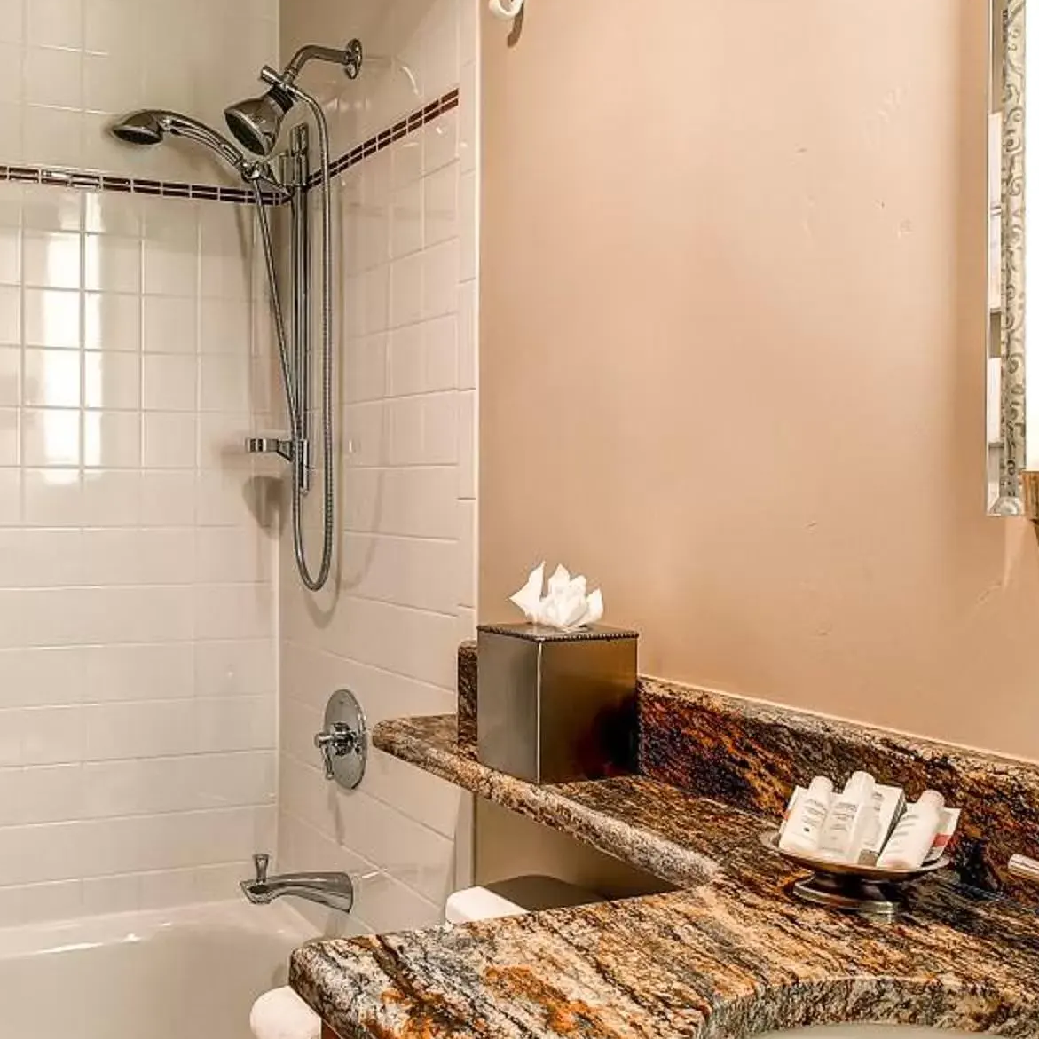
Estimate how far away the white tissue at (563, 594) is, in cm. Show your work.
Edges: (510, 599), (603, 599)
True span ~ 11.2 cm
Span in pixels = 603 - 510 = 93 px
Focal length ~ 1250 px
Depth = focal length * true span / span in pixels = 1250 * 11.2 / 93 = 150.5 cm
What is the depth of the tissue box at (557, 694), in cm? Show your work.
Edges: (476, 703), (638, 703)
True span ~ 18.4 cm
Span in pixels = 638 - 476 = 162 px
Depth = focal length * true span / span in pixels = 1250 * 18.4 / 162 = 142.0 cm
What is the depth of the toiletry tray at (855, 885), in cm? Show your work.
Edges: (782, 856), (948, 861)
True span ~ 13.2 cm
Span in pixels = sqrt((948 - 782)**2 + (861 - 856)**2) = 166 px
Depth = focal length * true span / span in pixels = 1250 * 13.2 / 166 = 99.4 cm
